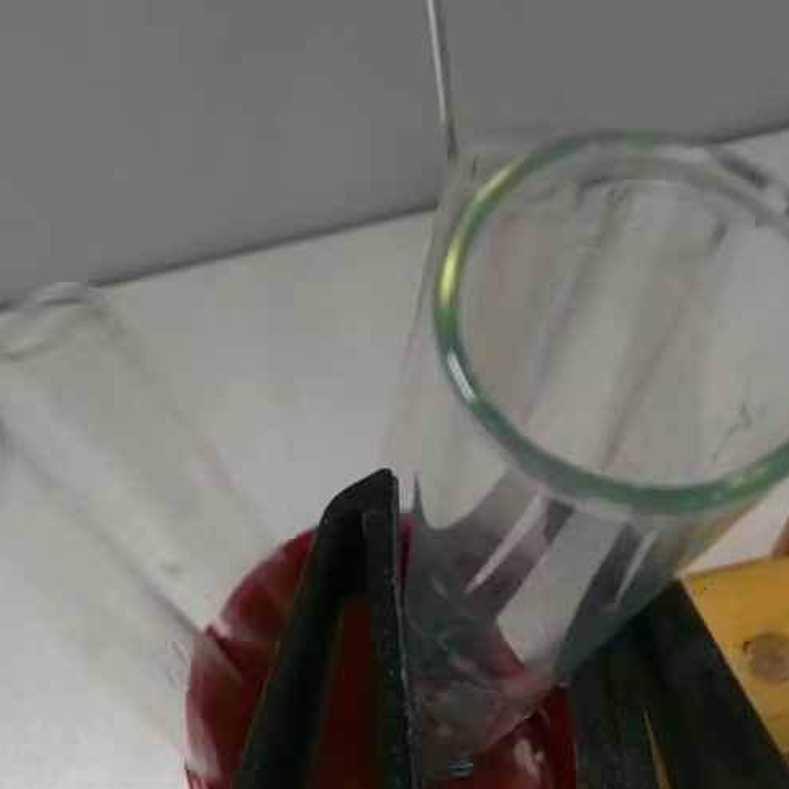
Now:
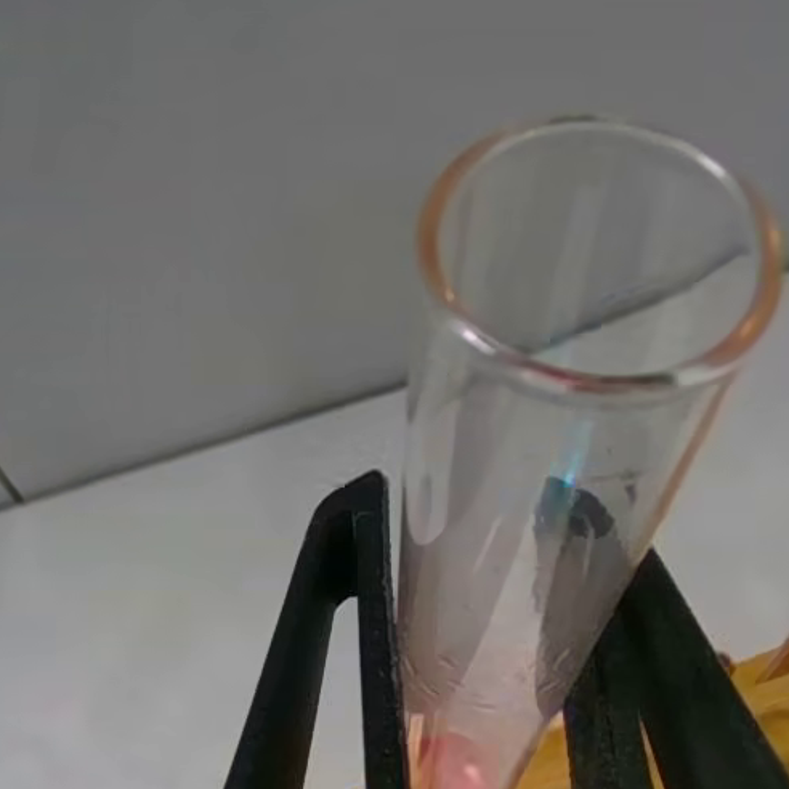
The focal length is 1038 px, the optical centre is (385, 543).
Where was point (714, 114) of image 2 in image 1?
out of view
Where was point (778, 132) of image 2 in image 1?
out of view
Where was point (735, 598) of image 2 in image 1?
out of view
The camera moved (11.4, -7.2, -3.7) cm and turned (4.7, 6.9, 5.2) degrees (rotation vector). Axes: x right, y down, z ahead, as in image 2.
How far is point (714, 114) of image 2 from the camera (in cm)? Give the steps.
In image 1: out of view, so can't triangulate
Estimated depth ≈ 35.3 cm
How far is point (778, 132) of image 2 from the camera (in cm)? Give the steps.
In image 1: out of view, so can't triangulate
Estimated depth ≈ 37.0 cm
